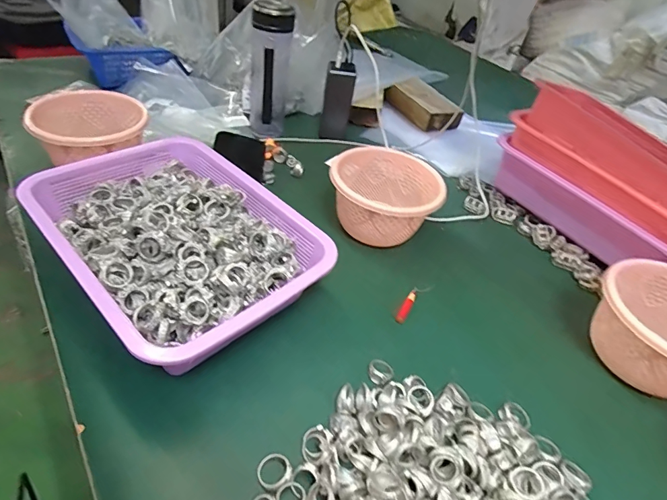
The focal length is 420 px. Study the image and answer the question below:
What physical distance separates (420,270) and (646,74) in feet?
6.01

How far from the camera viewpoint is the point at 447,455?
1.134ft

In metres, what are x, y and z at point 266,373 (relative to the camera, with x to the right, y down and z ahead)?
(-0.066, 0.122, 0.410)

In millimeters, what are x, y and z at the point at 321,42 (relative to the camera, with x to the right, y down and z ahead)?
(-23, -381, 754)

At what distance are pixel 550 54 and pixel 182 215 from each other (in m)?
1.96

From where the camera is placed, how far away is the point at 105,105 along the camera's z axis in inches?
23.67

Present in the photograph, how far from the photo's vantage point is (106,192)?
46.7cm

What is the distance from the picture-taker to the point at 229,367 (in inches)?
16.02

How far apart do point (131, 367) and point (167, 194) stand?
191 mm

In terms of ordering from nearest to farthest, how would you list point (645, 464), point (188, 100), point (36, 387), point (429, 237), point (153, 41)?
point (645, 464), point (429, 237), point (188, 100), point (153, 41), point (36, 387)

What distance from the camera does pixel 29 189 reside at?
421mm

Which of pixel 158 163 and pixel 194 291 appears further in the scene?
pixel 158 163

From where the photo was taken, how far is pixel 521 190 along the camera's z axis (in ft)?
2.21

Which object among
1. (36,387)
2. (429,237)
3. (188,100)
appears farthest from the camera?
(36,387)

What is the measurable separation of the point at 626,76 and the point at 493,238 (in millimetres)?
1389

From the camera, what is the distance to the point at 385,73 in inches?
36.70

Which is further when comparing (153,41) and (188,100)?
(153,41)

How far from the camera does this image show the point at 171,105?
29.82 inches

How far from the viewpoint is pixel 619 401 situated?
0.47m

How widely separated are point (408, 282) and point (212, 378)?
264 mm

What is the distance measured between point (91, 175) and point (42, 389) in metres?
0.84

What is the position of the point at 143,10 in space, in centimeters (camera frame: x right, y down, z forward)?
(-41.7, -52.6, 87.6)

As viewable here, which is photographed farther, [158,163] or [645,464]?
[158,163]
